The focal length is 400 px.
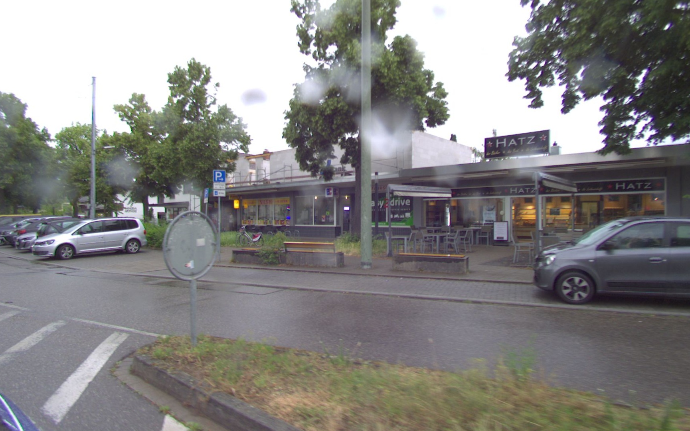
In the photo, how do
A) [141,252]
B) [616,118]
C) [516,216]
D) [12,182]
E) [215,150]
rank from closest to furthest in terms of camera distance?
[616,118] → [141,252] → [516,216] → [215,150] → [12,182]

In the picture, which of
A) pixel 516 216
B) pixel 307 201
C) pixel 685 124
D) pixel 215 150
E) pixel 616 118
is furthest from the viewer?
pixel 307 201

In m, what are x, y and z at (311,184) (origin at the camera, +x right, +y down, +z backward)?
(-2.18, -1.94, -25.90)

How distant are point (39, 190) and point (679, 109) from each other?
53.2 m

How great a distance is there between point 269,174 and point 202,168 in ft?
38.3

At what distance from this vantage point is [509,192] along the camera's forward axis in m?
19.8

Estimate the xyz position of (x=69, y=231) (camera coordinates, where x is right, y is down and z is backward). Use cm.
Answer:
(-1127, 63, -1577)

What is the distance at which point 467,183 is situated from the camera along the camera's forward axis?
20.9 meters

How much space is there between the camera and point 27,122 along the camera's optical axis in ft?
118

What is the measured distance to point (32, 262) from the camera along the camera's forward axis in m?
15.3

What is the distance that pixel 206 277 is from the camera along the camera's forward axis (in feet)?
36.3

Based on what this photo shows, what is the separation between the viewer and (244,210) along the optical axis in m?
33.3

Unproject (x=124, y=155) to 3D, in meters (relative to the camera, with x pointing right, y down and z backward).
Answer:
(-16.16, -4.25, -28.51)

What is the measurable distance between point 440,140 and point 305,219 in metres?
10.6

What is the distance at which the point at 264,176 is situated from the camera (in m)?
34.3

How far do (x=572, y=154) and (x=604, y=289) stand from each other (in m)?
11.2

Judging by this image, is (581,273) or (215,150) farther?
(215,150)

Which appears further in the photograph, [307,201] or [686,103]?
[307,201]

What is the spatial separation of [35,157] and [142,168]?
1670 cm

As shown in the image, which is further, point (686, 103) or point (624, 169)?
point (624, 169)

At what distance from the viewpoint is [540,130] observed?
58.4 ft

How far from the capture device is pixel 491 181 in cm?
2017

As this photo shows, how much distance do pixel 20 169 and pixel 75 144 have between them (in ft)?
21.8
